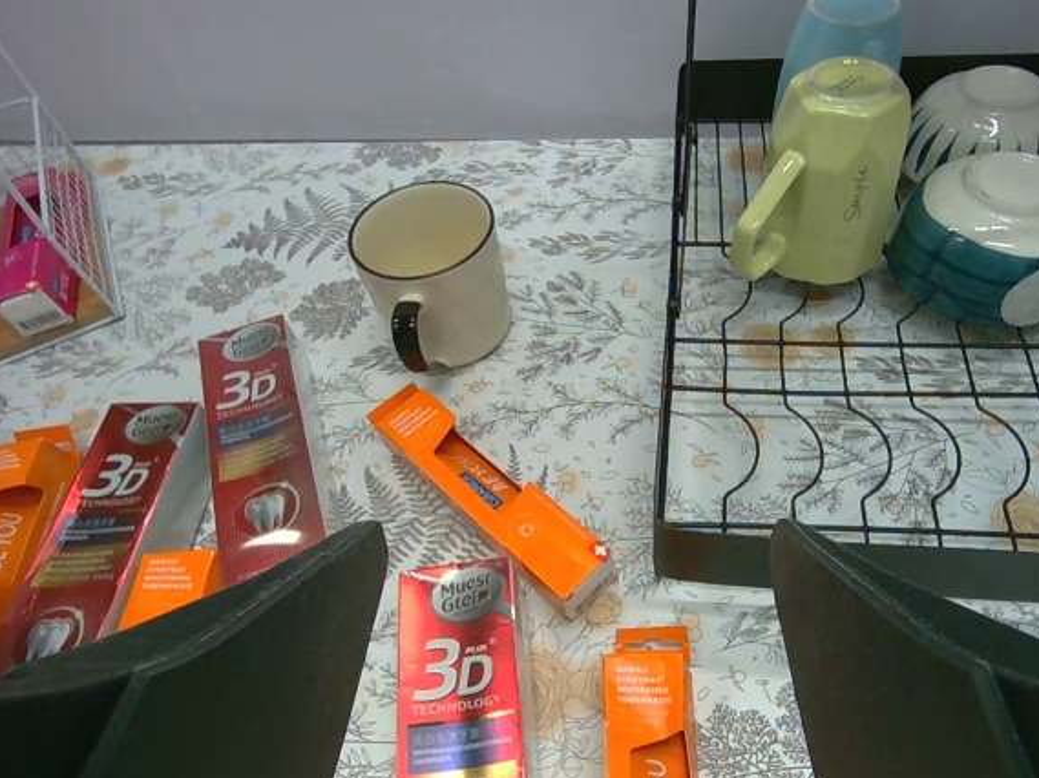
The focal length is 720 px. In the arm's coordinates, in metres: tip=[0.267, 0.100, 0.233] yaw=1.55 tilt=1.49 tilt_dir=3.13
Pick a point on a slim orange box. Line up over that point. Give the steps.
Slim orange box: pixel (650, 777)
Going straight down, the gripper lands at: (618, 752)
Error right in the picture ≈ 0.013 m
Error up in the picture ≈ -0.009 m
Picture right, in the arm's axes = (cos(yaw), sin(yaw)) = (cos(1.55), sin(1.55)) = (0.021, 1.000)
Picture up, in the arm's axes = (-sin(yaw), cos(yaw)) = (-1.000, 0.021)
Move = error right * picture right + error up * picture up = 0.013 * (0.021, 1.000) + (-0.009) * (-1.000, 0.021) = (0.009, 0.013) m
Target = tip + move = (0.267, 0.100) + (0.009, 0.013) = (0.276, 0.113) m
Length of the move = sqrt(0.009^2 + 0.013^2) = 0.016 m
Lined up already (within 0.02 m)? 0.016 < 0.02, so yes
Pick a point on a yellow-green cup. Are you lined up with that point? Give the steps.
Yellow-green cup: pixel (828, 165)
Going straight down, the gripper lands at: (618, 752)
Error right in the picture ≈ 0.128 m
Error up in the picture ≈ 0.287 m
Picture right, in the arm's axes = (cos(yaw), sin(yaw)) = (cos(1.55), sin(1.55)) = (0.021, 1.000)
Picture up, in the arm's axes = (-sin(yaw), cos(yaw)) = (-1.000, 0.021)
Move = error right * picture right + error up * picture up = 0.128 * (0.021, 1.000) + 0.287 * (-1.000, 0.021) = (-0.284, 0.134) m
Target = tip + move = (0.267, 0.100) + (-0.284, 0.134) = (-0.017, 0.234) m
Length of the move = sqrt((-0.284)^2 + 0.134^2) = 0.314 m
Lined up (within 0.02 m)? 0.314 >= 0.02, so no
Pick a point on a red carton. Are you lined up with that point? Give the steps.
Red carton: pixel (462, 731)
Going straight down, the gripper lands at: (618, 752)
Error right in the picture ≈ -0.066 m
Error up in the picture ≈ 0.007 m
Picture right, in the arm's axes = (cos(yaw), sin(yaw)) = (cos(1.55), sin(1.55)) = (0.021, 1.000)
Picture up, in the arm's axes = (-sin(yaw), cos(yaw)) = (-1.000, 0.021)
Move = error right * picture right + error up * picture up = -0.066 * (0.021, 1.000) + 0.007 * (-1.000, 0.021) = (-0.008, -0.066) m
Target = tip + move = (0.267, 0.100) + (-0.008, -0.066) = (0.259, 0.034) m
Length of the move = sqrt((-0.008)^2 + (-0.066)^2) = 0.066 m
Lined up (within 0.02 m)? 0.066 >= 0.02, so no
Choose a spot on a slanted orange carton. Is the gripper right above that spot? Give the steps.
Slanted orange carton: pixel (490, 494)
Going straight down, the gripper lands at: (618, 752)
Error right in the picture ≈ -0.065 m
Error up in the picture ≈ 0.131 m
Picture right, in the arm's axes = (cos(yaw), sin(yaw)) = (cos(1.55), sin(1.55)) = (0.021, 1.000)
Picture up, in the arm's axes = (-sin(yaw), cos(yaw)) = (-1.000, 0.021)
Move = error right * picture right + error up * picture up = -0.065 * (0.021, 1.000) + 0.131 * (-1.000, 0.021) = (-0.132, -0.062) m
Target = tip + move = (0.267, 0.100) + (-0.132, -0.062) = (0.135, 0.038) m
Length of the move = sqrt((-0.132)^2 + (-0.062)^2) = 0.146 m
Lined up (within 0.02 m)? 0.146 >= 0.02, so no
